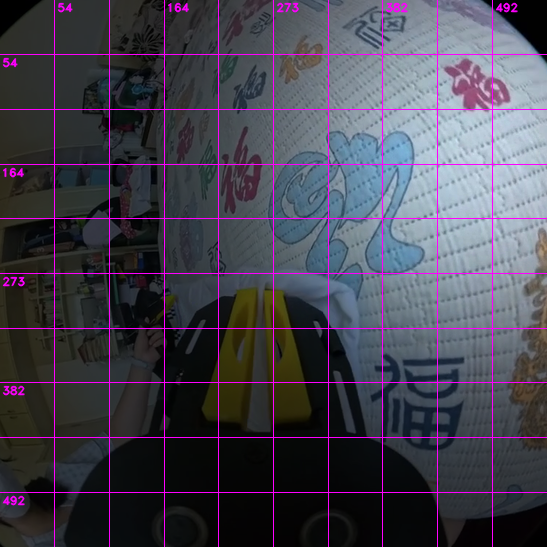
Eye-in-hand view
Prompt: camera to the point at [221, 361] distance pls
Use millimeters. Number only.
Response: 71

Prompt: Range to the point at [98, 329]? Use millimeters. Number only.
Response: 1739

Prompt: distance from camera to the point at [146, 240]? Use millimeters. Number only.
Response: 2111

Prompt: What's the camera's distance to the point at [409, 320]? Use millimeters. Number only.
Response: 120

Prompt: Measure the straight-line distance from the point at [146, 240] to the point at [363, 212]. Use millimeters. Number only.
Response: 2528

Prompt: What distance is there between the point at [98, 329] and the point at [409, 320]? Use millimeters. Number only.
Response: 2705

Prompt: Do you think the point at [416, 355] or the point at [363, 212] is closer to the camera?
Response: point at [416, 355]

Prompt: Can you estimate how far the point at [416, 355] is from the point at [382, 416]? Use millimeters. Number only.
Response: 65

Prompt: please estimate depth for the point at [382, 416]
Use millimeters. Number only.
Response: 131

